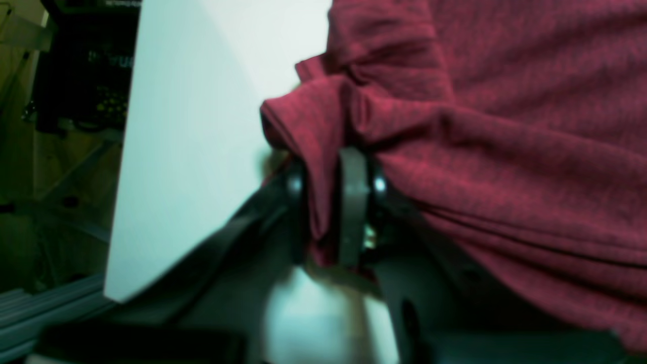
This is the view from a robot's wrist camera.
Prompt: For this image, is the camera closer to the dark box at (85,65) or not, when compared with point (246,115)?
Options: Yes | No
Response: No

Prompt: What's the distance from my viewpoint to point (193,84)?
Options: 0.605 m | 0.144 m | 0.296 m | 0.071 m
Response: 0.144 m

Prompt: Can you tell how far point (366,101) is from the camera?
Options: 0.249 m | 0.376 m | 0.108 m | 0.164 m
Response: 0.108 m

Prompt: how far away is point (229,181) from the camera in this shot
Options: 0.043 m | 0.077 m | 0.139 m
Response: 0.139 m

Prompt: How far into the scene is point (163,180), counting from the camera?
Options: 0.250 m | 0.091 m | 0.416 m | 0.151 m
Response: 0.151 m

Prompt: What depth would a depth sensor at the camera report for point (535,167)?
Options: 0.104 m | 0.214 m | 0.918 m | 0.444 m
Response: 0.104 m

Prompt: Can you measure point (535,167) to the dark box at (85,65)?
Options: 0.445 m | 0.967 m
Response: 0.967 m

